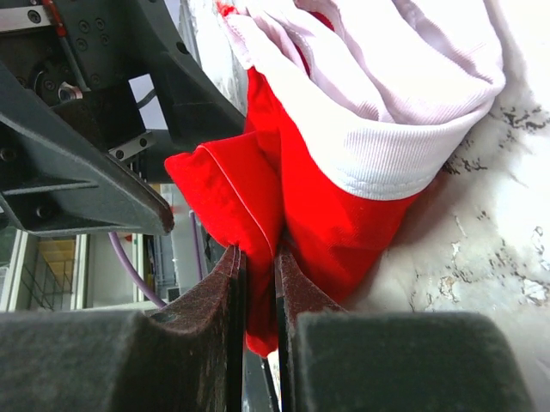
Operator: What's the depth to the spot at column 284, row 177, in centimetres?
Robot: About 12.6 cm.
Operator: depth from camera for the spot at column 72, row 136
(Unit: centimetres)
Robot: About 13.9 cm.
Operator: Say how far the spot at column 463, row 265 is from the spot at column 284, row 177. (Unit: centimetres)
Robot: About 6.7 cm.
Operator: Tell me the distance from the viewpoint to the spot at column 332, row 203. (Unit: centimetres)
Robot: About 10.0 cm.
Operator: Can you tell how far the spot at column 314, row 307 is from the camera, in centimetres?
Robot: About 7.8 cm.
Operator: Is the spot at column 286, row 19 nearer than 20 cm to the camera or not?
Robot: Yep.
